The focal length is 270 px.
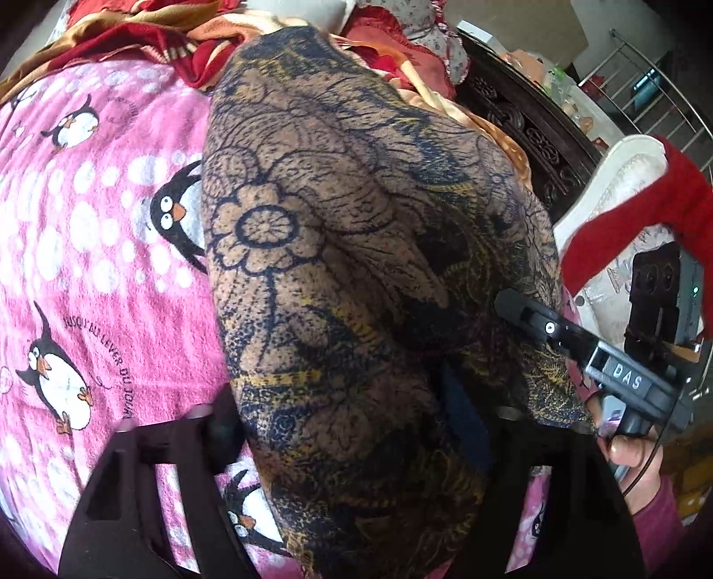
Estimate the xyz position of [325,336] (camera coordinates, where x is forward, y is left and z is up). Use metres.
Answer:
(0.067, 0.007, -0.011)

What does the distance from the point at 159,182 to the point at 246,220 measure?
2.40 inches

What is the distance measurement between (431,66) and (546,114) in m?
0.50

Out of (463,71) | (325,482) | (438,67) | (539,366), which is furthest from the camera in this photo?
(463,71)

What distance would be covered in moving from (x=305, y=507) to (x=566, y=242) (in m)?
0.64

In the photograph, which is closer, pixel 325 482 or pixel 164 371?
pixel 325 482

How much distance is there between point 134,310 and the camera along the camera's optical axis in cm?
8.4

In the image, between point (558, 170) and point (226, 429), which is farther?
point (558, 170)

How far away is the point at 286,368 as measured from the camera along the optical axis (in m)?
0.06

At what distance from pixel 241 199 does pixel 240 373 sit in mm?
47

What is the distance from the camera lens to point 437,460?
2.97 inches

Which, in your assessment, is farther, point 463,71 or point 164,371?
point 463,71

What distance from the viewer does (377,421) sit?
2.78 inches

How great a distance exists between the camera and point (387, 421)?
2.84 inches

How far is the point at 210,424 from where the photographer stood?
6.7 cm

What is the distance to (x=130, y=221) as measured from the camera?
0.08 meters

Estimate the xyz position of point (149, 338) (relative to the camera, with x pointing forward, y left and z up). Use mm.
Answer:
(86, 81, -19)

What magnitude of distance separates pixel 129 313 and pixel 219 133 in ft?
0.25

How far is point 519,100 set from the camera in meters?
0.71

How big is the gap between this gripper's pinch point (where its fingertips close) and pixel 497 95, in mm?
1180

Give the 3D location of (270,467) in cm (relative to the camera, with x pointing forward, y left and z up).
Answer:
(6.3, 2.3, -5.0)

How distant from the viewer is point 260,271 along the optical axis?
6.6 cm

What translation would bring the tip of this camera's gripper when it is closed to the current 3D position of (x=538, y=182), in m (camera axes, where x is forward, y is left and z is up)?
(0.650, -0.689, 0.436)

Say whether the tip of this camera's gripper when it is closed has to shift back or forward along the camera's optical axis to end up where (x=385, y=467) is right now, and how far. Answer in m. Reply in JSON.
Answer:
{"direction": "back", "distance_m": 0.062}

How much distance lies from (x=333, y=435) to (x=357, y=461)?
1.1 cm

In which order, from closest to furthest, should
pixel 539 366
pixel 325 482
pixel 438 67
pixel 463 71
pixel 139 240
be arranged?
pixel 325 482, pixel 139 240, pixel 539 366, pixel 438 67, pixel 463 71

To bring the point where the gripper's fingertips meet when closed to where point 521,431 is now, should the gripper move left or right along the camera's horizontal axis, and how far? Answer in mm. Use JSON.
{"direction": "right", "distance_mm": 48}
